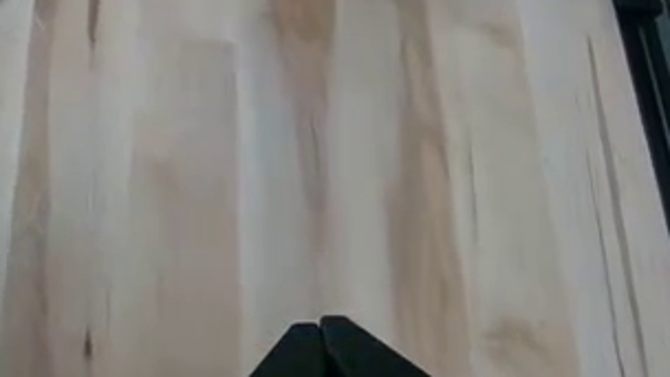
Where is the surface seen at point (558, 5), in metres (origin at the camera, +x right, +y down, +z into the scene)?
(0.106, -0.087, 0.360)

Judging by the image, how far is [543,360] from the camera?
0.935 feet

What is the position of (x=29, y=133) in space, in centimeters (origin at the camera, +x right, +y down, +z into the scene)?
(-12.2, -2.2, 27.5)

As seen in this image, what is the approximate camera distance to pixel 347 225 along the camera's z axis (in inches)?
11.41

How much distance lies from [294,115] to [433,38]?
7.9 centimetres

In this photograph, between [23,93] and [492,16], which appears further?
[492,16]

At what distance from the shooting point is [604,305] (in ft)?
0.99

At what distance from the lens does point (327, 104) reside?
31.0cm

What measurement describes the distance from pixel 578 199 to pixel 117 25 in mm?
212

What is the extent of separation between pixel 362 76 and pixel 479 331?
0.394ft

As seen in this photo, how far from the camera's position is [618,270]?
0.31 m

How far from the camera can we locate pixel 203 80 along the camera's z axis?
0.990ft

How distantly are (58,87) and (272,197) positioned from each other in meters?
0.10

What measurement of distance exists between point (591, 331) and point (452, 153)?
92mm

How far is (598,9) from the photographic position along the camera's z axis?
1.197ft

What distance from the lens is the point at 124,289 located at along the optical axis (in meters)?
0.26

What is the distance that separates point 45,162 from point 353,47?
0.468 ft

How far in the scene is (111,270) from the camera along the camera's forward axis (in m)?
0.26

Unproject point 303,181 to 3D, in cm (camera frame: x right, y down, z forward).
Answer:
(-1.4, -0.3, 29.3)

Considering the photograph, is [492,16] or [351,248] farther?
[492,16]
